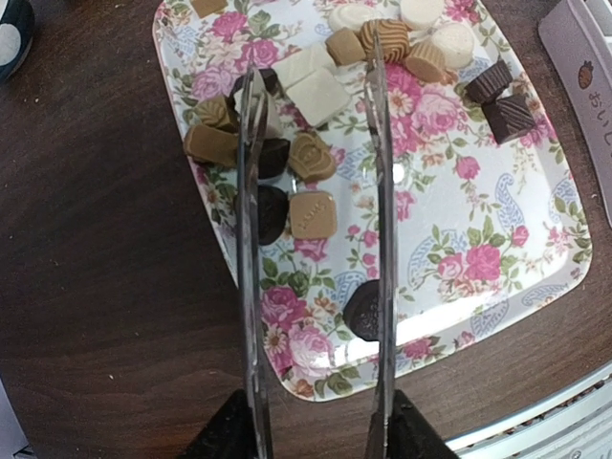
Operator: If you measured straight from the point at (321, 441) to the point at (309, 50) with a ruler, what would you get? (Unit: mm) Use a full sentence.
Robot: The point at (321, 441) and the point at (309, 50) sit about 250 mm from each other.
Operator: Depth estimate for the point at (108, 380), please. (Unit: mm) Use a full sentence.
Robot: Along the camera's viewing axis, the point at (108, 380) is 204 mm out.
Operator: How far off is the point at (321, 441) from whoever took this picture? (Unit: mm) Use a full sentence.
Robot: The estimated depth of the point at (321, 441) from the camera is 191 mm.
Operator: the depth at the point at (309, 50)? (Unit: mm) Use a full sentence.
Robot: In camera coordinates, the point at (309, 50) has a depth of 166 mm.
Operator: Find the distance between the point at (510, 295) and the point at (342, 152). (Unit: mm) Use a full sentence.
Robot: Measured in 3D, the distance from the point at (510, 295) to the point at (342, 152) is 135 mm.
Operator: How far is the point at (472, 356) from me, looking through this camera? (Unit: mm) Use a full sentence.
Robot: Relative to the camera, the point at (472, 356) sits at a depth of 182 mm.
